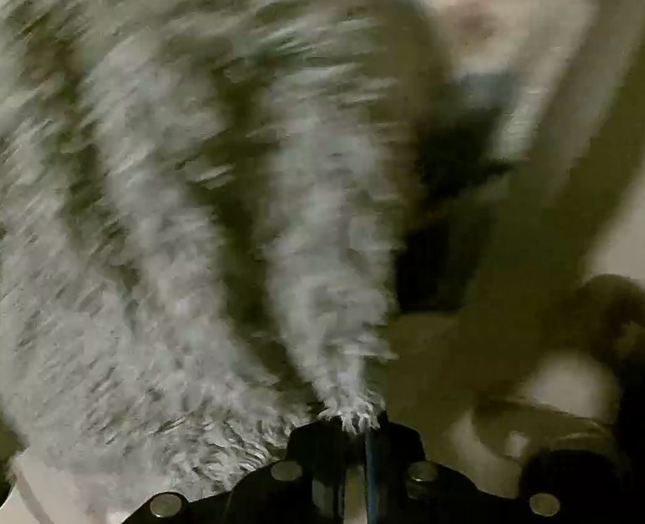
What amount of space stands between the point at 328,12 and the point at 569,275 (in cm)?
10.6

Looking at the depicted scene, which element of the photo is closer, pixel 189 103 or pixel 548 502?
pixel 548 502

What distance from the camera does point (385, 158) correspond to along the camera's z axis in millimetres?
92

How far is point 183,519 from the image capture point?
6.1cm

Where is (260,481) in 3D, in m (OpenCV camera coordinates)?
(-0.014, 0.047, 0.073)

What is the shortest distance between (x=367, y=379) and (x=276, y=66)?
87 mm

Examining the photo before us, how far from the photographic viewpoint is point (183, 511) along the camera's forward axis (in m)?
0.063

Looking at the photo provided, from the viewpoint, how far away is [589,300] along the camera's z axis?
0.102 m

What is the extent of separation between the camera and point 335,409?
102 mm

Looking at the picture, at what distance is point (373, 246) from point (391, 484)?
0.185 ft

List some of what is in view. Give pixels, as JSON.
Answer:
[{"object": "bunched grey fuzzy pants", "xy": [155, 193]}]

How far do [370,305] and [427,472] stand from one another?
0.044m

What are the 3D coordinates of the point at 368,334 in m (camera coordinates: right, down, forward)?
(0.012, 0.019, 0.098)

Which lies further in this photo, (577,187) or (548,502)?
(577,187)

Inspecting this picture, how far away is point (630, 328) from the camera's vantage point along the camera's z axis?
0.096 metres

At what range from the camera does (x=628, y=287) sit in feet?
0.310

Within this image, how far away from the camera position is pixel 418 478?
0.069m
